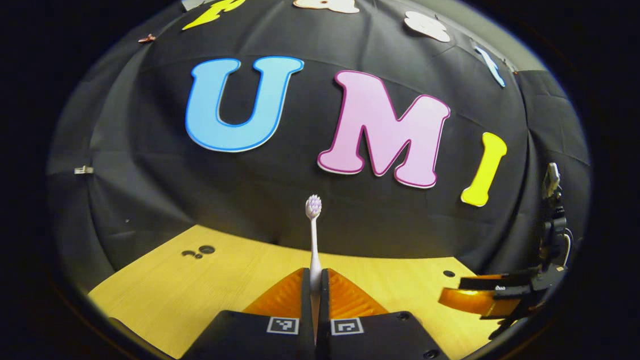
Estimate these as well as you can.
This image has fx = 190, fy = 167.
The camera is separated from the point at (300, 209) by 20.0 in.
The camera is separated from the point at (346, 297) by 3.2 in.
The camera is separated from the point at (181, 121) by 15.6 in.
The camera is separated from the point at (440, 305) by 12.1 in.
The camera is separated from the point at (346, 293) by 3.4 in.
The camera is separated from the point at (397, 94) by 16.1 in.
